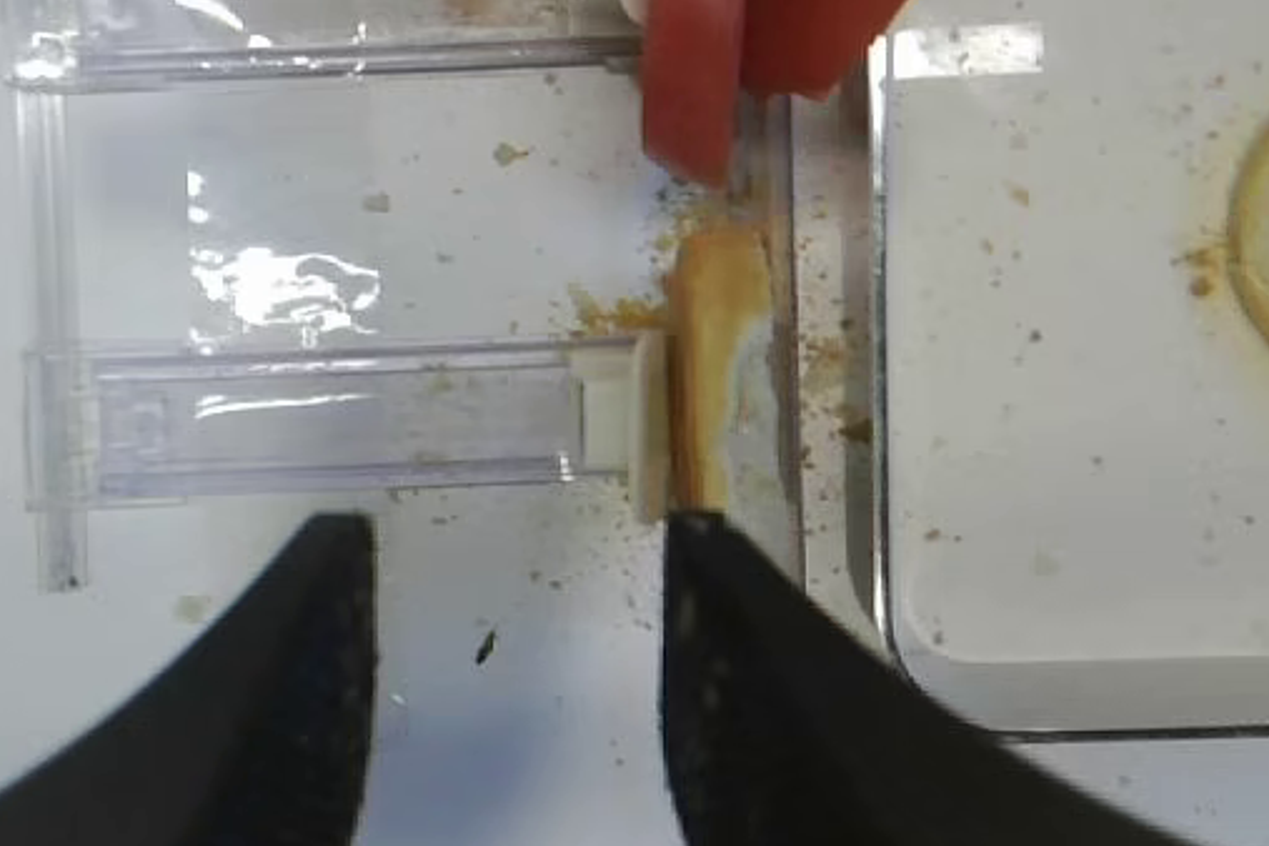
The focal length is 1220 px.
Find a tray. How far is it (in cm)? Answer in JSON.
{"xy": [1095, 474], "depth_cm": 29.6}
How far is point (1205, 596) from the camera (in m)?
0.297
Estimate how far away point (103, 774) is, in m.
0.073
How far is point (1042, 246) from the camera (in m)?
0.294
